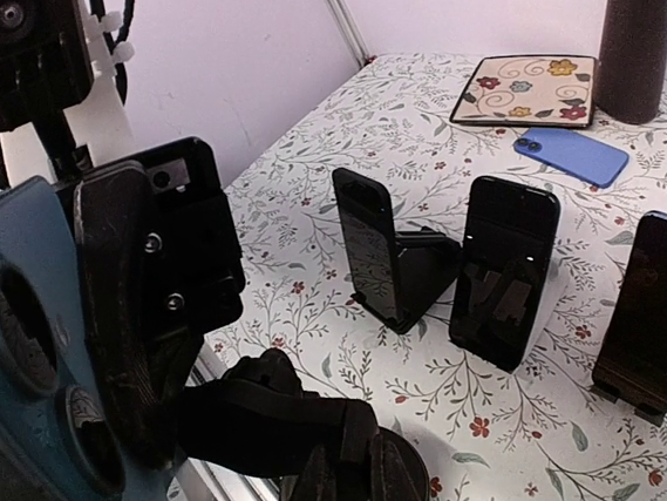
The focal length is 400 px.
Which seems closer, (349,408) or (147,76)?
(349,408)

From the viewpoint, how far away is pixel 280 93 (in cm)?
84.4

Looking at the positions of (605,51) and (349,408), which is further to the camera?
(605,51)

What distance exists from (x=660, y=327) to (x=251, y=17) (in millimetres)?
855

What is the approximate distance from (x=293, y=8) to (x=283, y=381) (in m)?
0.886

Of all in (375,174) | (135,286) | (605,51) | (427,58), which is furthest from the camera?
(427,58)

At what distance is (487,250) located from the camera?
0.283 m

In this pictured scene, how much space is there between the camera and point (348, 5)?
818 millimetres

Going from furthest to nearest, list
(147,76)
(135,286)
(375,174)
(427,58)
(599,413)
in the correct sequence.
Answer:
(427,58) → (147,76) → (375,174) → (599,413) → (135,286)

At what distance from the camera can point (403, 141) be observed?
23.45 inches

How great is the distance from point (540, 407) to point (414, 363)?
4.93 inches

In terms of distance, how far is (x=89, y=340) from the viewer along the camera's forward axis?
0.065 metres

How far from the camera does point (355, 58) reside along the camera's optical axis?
92.5 cm

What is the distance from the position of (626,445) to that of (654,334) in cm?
9.3

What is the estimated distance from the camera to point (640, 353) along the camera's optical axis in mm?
217

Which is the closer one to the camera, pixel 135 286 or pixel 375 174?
pixel 135 286

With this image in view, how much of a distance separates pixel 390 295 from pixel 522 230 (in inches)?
5.33

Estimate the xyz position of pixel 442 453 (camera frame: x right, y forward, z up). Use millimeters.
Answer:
(88, 290, -167)

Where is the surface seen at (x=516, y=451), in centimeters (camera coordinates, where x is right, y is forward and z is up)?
(14.3, 26.4, -15.8)

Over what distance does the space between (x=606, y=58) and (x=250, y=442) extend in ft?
1.774

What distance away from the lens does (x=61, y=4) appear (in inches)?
2.79

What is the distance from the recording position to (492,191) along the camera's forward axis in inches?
10.49

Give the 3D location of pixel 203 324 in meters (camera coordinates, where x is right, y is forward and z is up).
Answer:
(-0.046, 0.135, -0.026)
